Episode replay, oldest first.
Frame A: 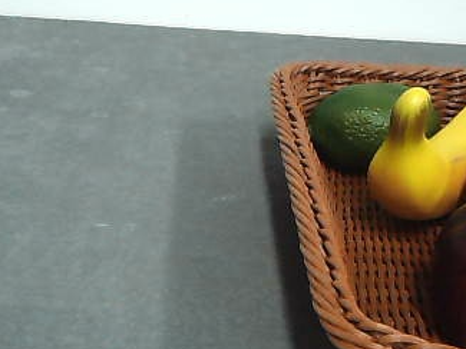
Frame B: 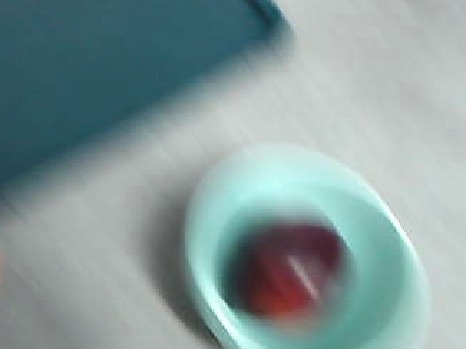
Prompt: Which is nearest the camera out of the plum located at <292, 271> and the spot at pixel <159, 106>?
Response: the plum located at <292, 271>

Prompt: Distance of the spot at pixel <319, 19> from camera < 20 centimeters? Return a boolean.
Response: false

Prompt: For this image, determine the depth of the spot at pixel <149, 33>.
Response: 43 centimeters

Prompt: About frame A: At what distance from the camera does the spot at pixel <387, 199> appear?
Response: 34 centimeters

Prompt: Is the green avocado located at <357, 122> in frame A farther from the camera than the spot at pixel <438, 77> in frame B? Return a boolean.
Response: false

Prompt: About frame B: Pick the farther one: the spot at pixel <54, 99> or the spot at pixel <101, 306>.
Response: the spot at pixel <54, 99>

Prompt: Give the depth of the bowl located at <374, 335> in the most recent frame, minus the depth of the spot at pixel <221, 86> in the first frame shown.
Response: -25 centimeters

